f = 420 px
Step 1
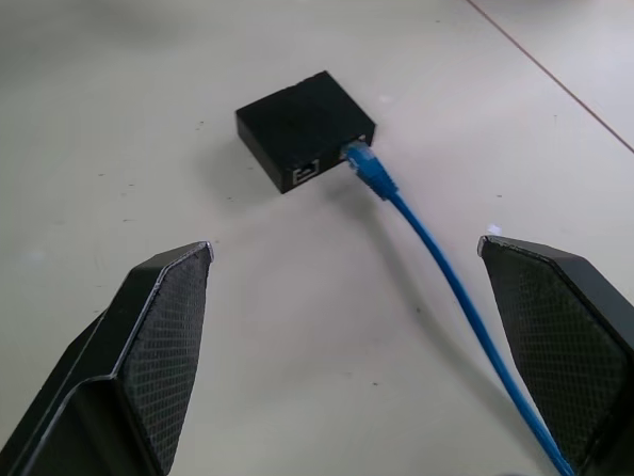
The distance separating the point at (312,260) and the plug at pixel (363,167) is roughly 5.0 cm.
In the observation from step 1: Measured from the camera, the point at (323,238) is 19.5 cm away.
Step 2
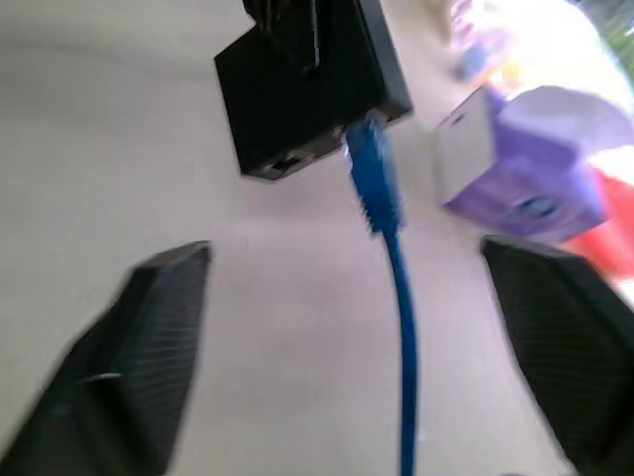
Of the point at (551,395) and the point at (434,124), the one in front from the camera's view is the point at (551,395).
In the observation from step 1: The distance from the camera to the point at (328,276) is 18.6 cm.
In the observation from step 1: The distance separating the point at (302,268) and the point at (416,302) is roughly 5.2 cm.
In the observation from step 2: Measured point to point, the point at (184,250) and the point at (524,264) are 7.3 cm apart.
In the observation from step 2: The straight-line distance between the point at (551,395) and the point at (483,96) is 34.8 cm.
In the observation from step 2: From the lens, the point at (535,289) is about 8.0 cm away.
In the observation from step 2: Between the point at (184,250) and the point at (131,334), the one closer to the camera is the point at (131,334).
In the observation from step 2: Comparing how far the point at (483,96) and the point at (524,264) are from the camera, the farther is the point at (483,96).
